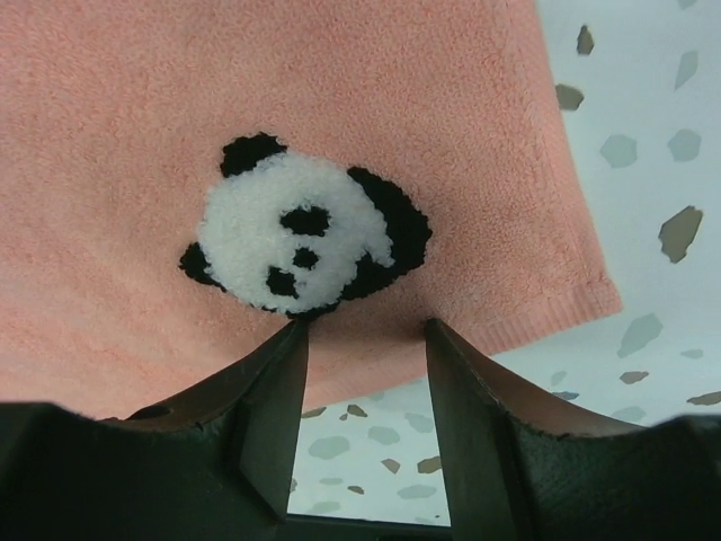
Between pixel <46, 102> and pixel <257, 275>, the more distant from the lens is pixel <257, 275>.
The embroidered panda at pixel <299, 241> appears at a camera distance of 5.1 inches.
The camera sees pixel <174, 523> at a depth of 2.2 inches.
Relative to the camera, pixel <140, 124> sits at a depth of 4.2 inches.
The estimated depth of pixel <622, 166> from the camera is 4.5 inches.
The camera depth at pixel <373, 238> is 5.0 inches.
The embroidered panda at pixel <299, 241> and pixel <373, 238> sit about 0.8 inches from each other.
Pixel <389, 298> is at a depth of 5.6 inches.
